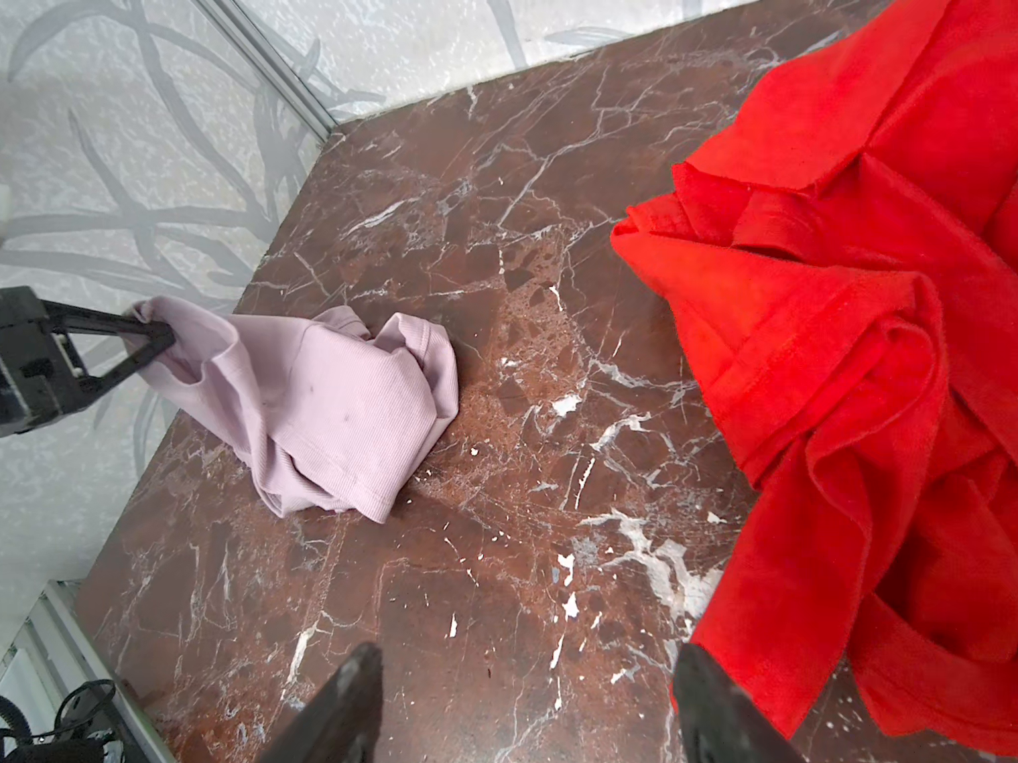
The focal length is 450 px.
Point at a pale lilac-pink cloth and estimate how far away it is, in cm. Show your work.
Position in the image: (331, 408)
Opposite edges: (176, 404), (452, 419)
Size in the image = sqrt((452 - 176)**2 + (419 - 404)**2) = 276 px
Physical size ~ 20.7 cm
Depth = focal length * physical size / size in the image = 450 * 20.7 / 276 = 33.8 cm
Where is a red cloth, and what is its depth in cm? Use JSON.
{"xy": [871, 213], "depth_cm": 21.2}
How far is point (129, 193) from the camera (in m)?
0.59
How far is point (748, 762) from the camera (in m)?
0.06
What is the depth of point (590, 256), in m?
0.36
